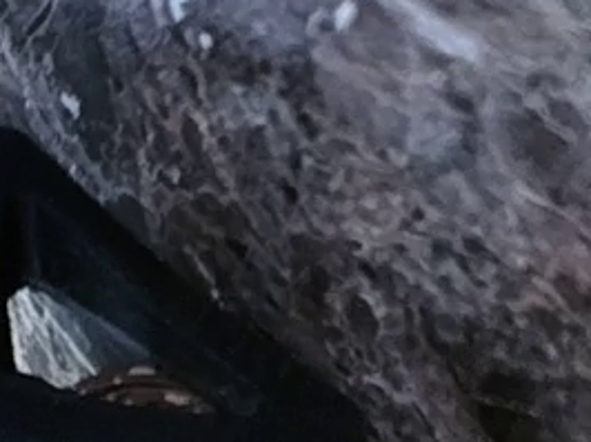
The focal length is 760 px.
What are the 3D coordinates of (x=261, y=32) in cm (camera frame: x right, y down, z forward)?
(-0.4, -2.5, 9.8)

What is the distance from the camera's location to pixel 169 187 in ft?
0.416

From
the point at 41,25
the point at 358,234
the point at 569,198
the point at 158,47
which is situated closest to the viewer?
the point at 569,198

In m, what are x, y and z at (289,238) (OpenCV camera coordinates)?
(-0.001, 0.002, 0.105)

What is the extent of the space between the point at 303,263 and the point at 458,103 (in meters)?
0.036

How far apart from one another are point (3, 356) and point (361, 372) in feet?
0.273

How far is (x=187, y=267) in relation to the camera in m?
0.129

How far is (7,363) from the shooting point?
14.9 centimetres

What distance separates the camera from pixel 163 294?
110 millimetres

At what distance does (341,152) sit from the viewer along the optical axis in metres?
0.093

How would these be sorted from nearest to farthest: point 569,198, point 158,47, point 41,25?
point 569,198, point 158,47, point 41,25

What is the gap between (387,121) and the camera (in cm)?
8.6

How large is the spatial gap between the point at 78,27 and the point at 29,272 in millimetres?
49

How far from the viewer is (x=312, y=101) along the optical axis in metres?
0.095

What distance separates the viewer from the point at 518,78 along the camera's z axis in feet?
0.235

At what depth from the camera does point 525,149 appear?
0.073m

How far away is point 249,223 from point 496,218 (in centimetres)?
4.4

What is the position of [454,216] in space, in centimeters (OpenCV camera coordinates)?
(1.7, -0.1, 8.2)

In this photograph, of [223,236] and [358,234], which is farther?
[223,236]

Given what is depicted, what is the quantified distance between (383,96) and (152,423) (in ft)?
0.157

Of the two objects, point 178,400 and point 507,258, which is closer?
point 507,258

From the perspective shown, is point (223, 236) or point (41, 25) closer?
point (223, 236)

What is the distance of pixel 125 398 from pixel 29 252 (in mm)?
29
